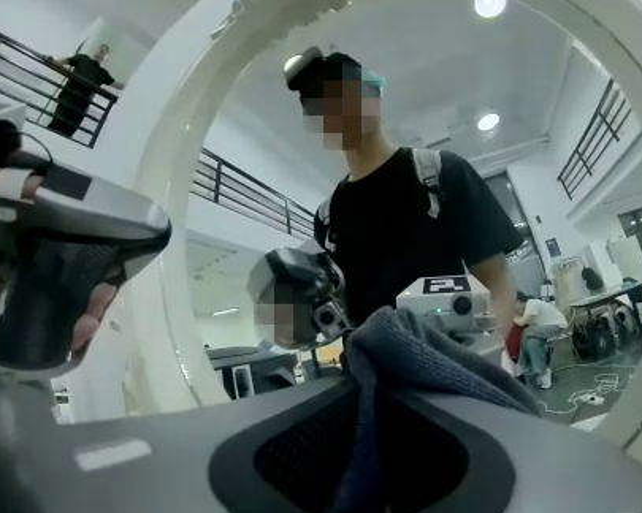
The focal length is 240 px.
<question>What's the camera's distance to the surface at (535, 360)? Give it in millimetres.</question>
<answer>1925mm</answer>
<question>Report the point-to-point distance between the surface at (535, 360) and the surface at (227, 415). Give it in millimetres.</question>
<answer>3261mm</answer>
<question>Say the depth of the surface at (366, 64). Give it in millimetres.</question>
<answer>3295mm</answer>
